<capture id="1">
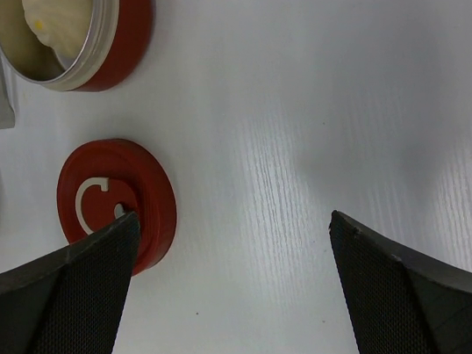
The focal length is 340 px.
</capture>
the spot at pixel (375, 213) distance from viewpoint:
20 cm.
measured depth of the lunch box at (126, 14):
22 cm.
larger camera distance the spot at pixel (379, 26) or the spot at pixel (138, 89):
The spot at pixel (138, 89).
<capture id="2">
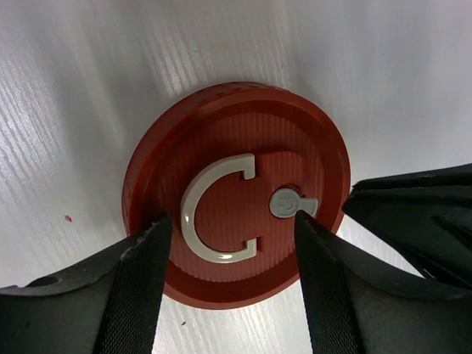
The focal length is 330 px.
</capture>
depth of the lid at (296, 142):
16 cm.
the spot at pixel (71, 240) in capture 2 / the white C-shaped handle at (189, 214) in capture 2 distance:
6 cm.
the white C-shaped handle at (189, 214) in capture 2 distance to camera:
15 cm.
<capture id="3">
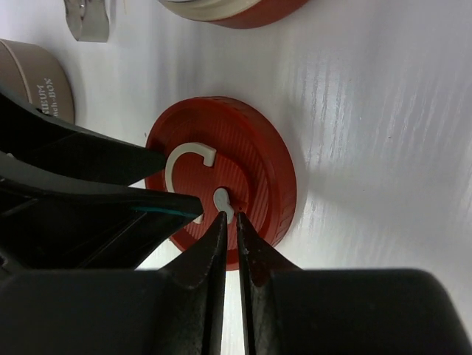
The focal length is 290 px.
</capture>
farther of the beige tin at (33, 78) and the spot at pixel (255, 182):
The beige tin at (33, 78).
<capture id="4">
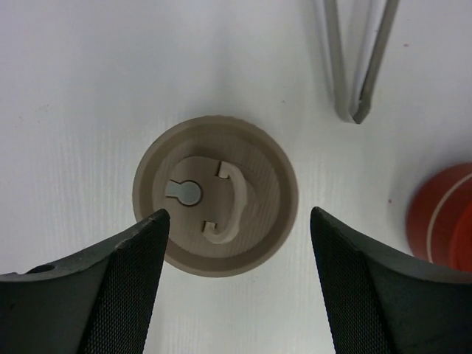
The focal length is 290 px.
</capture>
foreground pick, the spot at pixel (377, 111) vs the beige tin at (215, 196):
The beige tin at (215, 196).
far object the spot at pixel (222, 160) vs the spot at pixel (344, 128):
The spot at pixel (344, 128).
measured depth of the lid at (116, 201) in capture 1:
27 cm.
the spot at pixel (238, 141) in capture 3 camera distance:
17 cm.
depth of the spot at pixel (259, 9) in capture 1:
22 cm.
